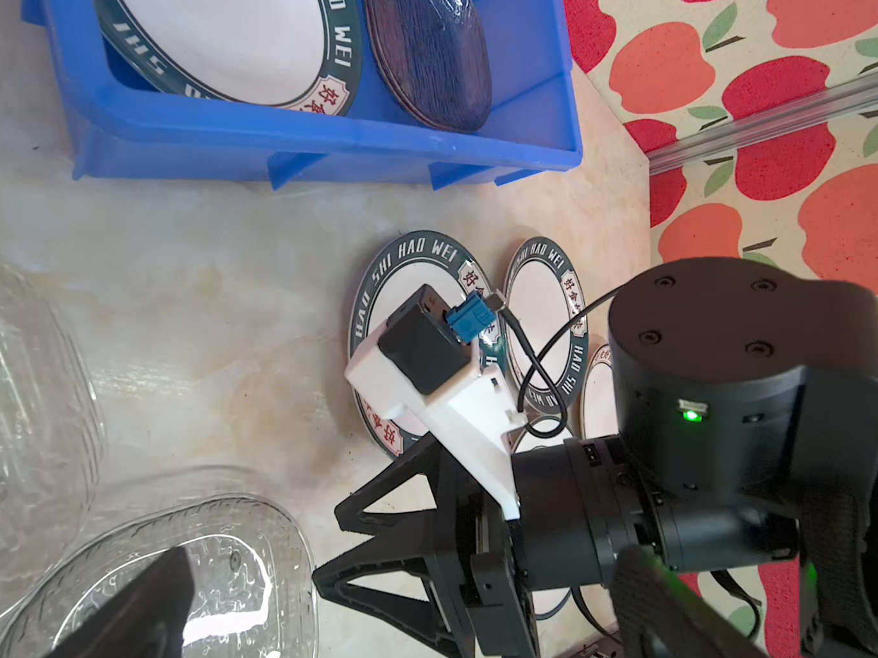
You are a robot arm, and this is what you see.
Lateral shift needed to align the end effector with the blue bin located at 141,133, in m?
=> About 0.085 metres to the left, I think.
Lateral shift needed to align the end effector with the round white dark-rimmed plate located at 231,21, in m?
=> About 0.098 metres to the left, I think.
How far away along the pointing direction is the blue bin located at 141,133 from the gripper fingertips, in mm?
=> Close to 93 millimetres.
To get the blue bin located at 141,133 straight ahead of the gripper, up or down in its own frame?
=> The gripper should go up.
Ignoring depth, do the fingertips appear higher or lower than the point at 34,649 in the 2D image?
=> The fingertips are higher in the 2D image.
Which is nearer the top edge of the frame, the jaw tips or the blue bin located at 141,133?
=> The blue bin located at 141,133 is closer to the top edge than the jaw tips.
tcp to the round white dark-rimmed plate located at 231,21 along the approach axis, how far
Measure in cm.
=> 23.8 centimetres more.
